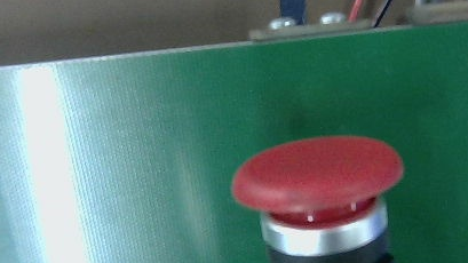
the red-capped button at 316,181 maximum length: 4.2 cm
